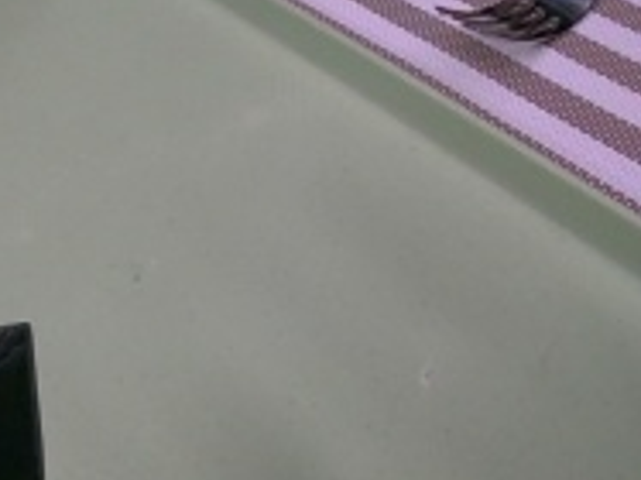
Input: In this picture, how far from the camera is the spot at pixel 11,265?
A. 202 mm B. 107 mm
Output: A
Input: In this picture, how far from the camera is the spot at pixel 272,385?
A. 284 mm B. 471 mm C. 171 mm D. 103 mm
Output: C
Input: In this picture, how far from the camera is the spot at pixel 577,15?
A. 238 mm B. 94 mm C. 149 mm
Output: A
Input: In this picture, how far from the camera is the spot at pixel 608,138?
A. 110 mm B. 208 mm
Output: B
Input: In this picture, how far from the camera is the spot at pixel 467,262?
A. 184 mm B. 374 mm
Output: A
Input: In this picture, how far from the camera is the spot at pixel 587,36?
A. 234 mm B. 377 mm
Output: A
